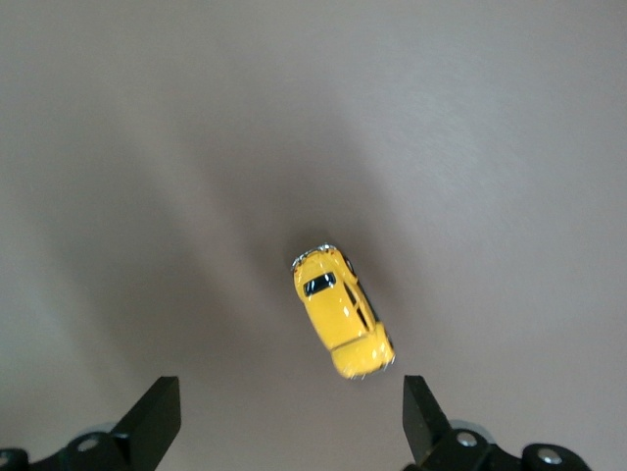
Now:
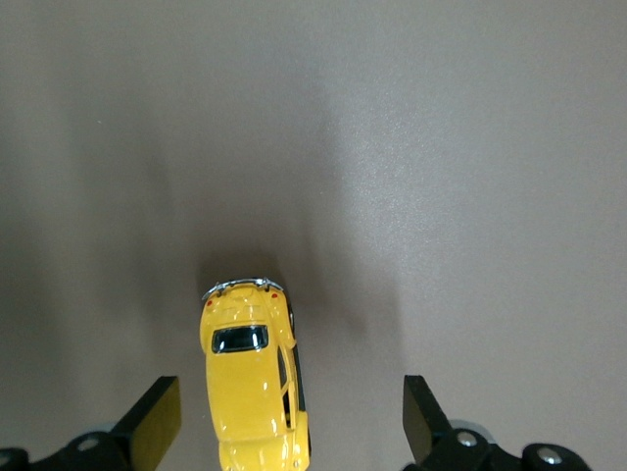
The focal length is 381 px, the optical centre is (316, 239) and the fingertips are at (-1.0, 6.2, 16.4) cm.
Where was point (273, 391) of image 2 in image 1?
[350, 310]
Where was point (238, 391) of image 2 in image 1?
[329, 316]
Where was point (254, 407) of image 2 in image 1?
[342, 323]
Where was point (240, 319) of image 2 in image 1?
[316, 272]
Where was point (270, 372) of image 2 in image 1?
[344, 299]
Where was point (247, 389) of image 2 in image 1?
[334, 313]
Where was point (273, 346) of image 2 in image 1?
[340, 283]
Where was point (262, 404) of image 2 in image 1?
[346, 320]
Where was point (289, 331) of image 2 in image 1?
[349, 272]
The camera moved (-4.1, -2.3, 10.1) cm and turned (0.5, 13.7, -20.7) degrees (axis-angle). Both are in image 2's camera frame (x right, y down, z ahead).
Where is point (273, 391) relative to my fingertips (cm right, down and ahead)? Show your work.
Same point in image 1: (350, 310)
Lens distortion: small
With the camera's turn undone = (350, 310) rotated by (-0.5, -13.7, 20.7) degrees = (232, 306)
Parallax in y = 306 - 391 = -85 px
Pixels from centre = 306 - 239 = 67 px
Depth = (focal length · move down - pixels from centre · move ahead) / parallax = (381 · (-2.3) - 67 · 10.1) / (-85) = (-876.3 - 676.7) / (-85) = -1553 / (-85) = 18.3 cm
Right of the camera = (x - centre x) · depth / focal length = (273 - 316) · 18.3 / 381 = -2.1 cm
Down from the camera = (y - centre y) · depth / focal length = (391 - 239) · 18.3 / 381 = 7.3 cm
Offset = (right, down, depth) - fingertips = (-2.1, 7.3, 18.3) - (-1.0, 6.2, 16.4) = (-1.1, 1.1, 1.9) cm
Is that point where the fingertips would close? no
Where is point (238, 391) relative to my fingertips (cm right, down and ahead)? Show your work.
Same point in image 1: (329, 316)
Lens distortion: small
With the camera's turn undone = (329, 316) rotated by (-0.5, -13.7, 20.7) degrees = (209, 305)
Parallax in y = 305 - 391 = -86 px
Pixels from centre = 305 - 239 = 66 px
Depth = (focal length · move down - pixels from centre · move ahead) / parallax = (381 · (-2.3) - 66 · 10.1) / (-86) = (-876.3 - 666.6) / (-86) = -1542.9 / (-86) = 17.9 cm
Right of the camera = (x - centre x) · depth / focal length = (238 - 316) · 17.9 / 381 = -3.7 cm
Down from the camera = (y - centre y) · depth / focal length = (391 - 239) · 17.9 / 381 = 7.1 cm
Offset = (right, down, depth) - fingertips = (-3.7, 7.1, 17.9) - (-1.0, 6.2, 16.4) = (-2.7, 0.9, 1.5) cm
Is that point where the fingertips would close? maybe
